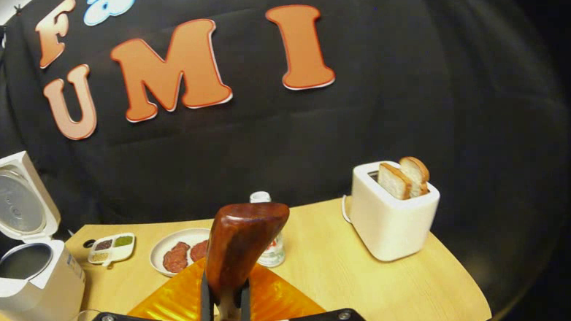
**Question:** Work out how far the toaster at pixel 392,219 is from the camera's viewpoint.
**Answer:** 14 inches.

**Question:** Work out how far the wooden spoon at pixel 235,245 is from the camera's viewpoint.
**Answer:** 3 inches.

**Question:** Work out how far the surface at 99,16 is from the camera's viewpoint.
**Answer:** 19 inches.

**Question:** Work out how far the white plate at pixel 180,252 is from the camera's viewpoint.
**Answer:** 20 inches.

